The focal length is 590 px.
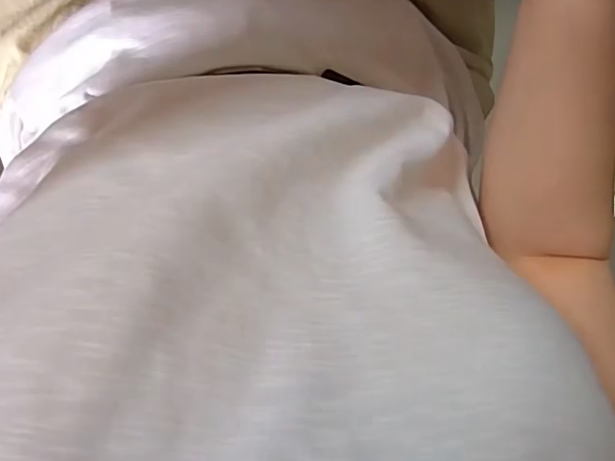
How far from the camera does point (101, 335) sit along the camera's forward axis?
0.441 ft

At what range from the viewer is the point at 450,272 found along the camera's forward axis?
183mm

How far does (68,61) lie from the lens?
0.285 metres

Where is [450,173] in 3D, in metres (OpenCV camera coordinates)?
(0.073, -0.027, 0.290)

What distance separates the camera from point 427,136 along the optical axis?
0.829ft

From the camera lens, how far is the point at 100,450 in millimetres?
122

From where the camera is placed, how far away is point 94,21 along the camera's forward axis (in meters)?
0.279

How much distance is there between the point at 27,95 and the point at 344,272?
22.2cm

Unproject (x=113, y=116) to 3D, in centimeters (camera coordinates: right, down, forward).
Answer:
(-8.1, -4.8, 23.4)

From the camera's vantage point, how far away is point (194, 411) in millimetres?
137

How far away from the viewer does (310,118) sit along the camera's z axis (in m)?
0.215

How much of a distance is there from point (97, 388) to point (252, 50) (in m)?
0.196

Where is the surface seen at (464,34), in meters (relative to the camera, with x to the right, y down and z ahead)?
(0.106, -0.124, 0.359)

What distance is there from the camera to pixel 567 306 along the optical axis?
0.267 m
